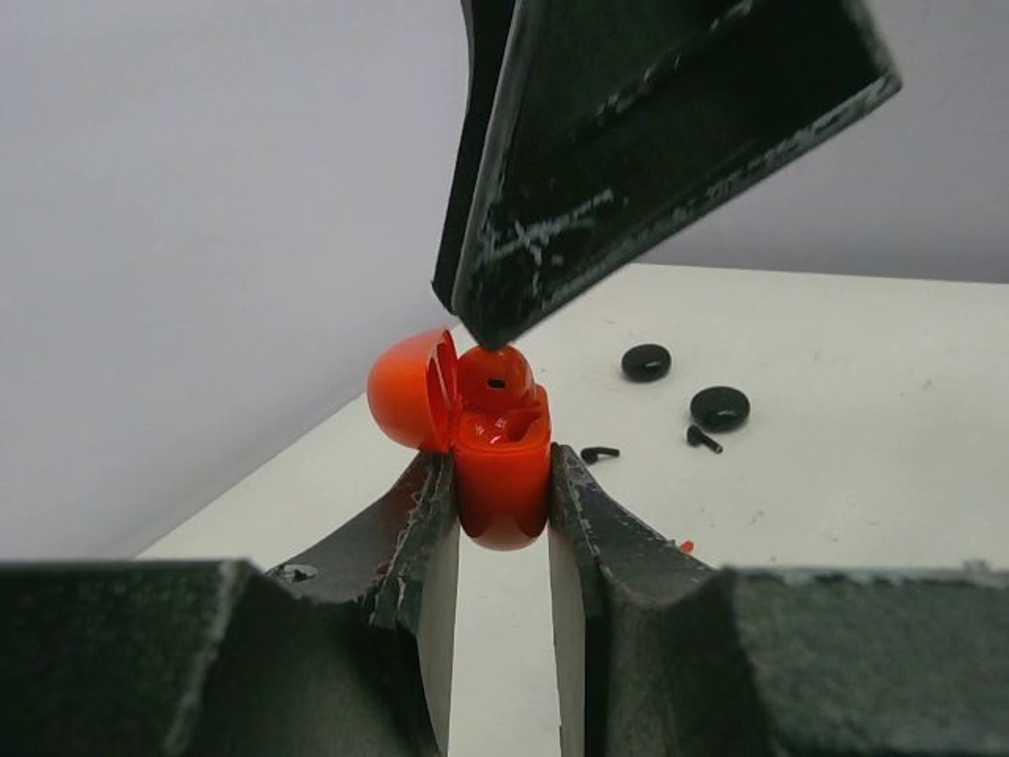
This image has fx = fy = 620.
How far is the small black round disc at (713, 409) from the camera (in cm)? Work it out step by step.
Physical span ≈ 4.7 cm
Endpoints: (691, 409), (749, 409)
Span in the image = 749 − 691 = 58 px
Distance from the camera = focal length × physical span ÷ span in the image = 620 × 4.7 ÷ 58 = 50.2 cm
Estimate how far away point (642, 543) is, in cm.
8.6
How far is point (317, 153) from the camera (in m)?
0.665
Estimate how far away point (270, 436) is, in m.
0.677
